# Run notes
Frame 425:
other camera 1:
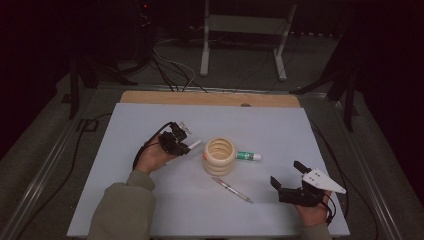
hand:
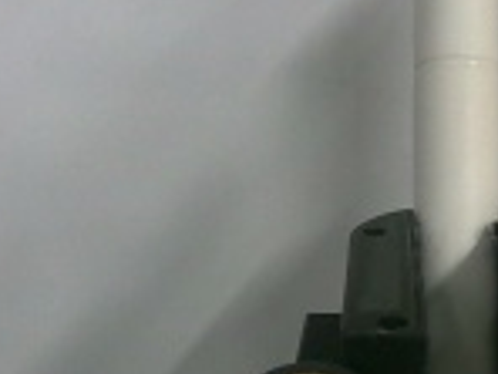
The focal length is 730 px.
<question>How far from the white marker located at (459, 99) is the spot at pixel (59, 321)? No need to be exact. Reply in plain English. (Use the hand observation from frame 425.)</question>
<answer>The distance of the spot at pixel (59, 321) from the white marker located at (459, 99) is about 9 cm.</answer>
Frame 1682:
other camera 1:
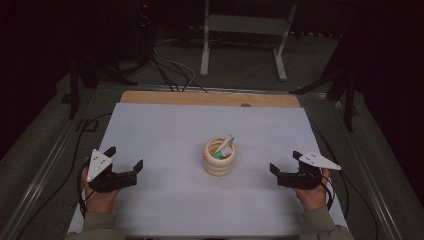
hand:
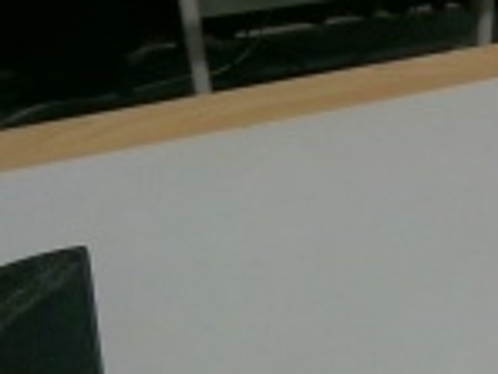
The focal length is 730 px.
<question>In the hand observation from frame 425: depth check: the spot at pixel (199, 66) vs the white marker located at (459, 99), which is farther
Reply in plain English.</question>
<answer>Depth comparison of the spot at pixel (199, 66) and the white marker located at (459, 99): the farther is the spot at pixel (199, 66).</answer>
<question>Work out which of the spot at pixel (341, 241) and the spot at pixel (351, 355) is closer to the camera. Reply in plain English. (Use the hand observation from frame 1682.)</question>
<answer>Of the spot at pixel (341, 241) and the spot at pixel (351, 355), the camera is closer to the spot at pixel (351, 355).</answer>
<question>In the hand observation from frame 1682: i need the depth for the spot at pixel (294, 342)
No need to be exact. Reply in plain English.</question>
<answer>The spot at pixel (294, 342) lies at roughly 27 cm from the camera.</answer>
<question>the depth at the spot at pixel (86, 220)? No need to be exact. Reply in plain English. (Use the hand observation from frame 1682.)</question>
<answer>The spot at pixel (86, 220) appears at a camera distance of 36 cm.</answer>
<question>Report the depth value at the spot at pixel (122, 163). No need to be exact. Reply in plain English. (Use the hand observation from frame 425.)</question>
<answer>The distance between the lens and the spot at pixel (122, 163) is 15 cm.</answer>
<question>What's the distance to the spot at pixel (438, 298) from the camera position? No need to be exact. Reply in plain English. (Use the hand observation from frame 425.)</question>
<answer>The estimated depth of the spot at pixel (438, 298) from the camera is 9 cm.</answer>
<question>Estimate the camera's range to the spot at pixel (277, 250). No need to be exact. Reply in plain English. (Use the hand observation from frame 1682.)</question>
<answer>The camera sees the spot at pixel (277, 250) at a depth of 32 cm.</answer>
